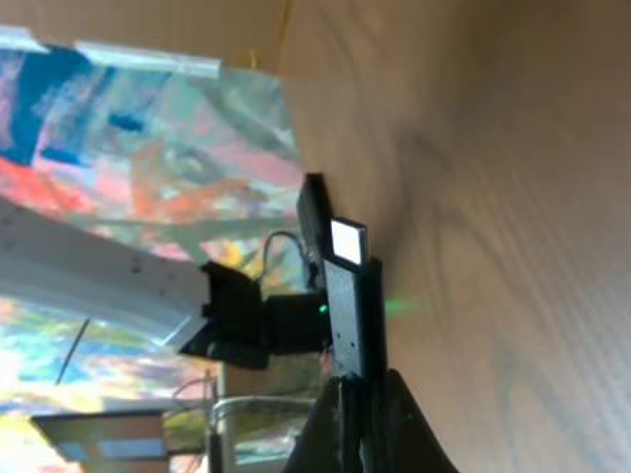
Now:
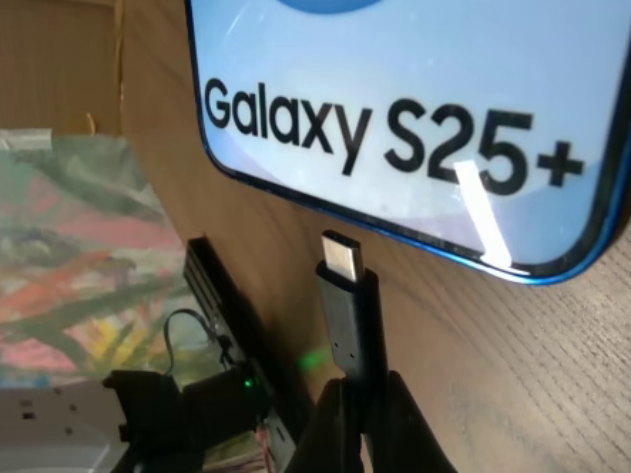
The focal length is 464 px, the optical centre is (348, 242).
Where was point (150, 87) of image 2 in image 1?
[305, 28]
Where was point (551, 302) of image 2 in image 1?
[619, 267]
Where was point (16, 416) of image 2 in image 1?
[127, 269]
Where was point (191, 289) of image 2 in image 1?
[299, 219]
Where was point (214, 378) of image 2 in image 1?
[295, 296]
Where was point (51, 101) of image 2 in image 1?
[225, 34]
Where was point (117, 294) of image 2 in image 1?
[248, 222]
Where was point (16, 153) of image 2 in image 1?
[190, 77]
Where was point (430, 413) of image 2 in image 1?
[475, 369]
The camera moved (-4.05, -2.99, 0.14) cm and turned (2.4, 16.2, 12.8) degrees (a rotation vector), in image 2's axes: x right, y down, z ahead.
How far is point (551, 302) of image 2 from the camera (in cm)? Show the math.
Same point in image 1: (619, 267)
Lens distortion: small
With the camera's turn undone = (619, 267) rotated by (-2.4, -16.2, -12.8) degrees = (466, 242)
Disparity in x = 466 - 551 = -85 px
Pixels from centre = 466 - 348 = 118 px
Depth = (focal length · move right - pixels from centre · move ahead) / disparity = (464 · (-4.05) - 118 · 0.14) / (-85) = (-1879.2 - 16.52) / (-85) = -1895.72 / (-85) = 22.3 cm
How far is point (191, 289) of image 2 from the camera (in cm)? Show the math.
Same point in image 1: (299, 219)
Lens distortion: small
With the camera's turn undone = (299, 219) rotated by (-2.4, -16.2, -12.8) degrees = (158, 265)
Disparity in x = 158 - 191 = -33 px
Pixels from centre = 158 - 348 = -190 px
Depth = (focal length · move right - pixels from centre · move ahead) / disparity = (464 · (-4.05) - (-190) · 0.14) / (-33) = (-1879.2 - (-26.6)) / (-33) = -1852.6 / (-33) = 56.1 cm
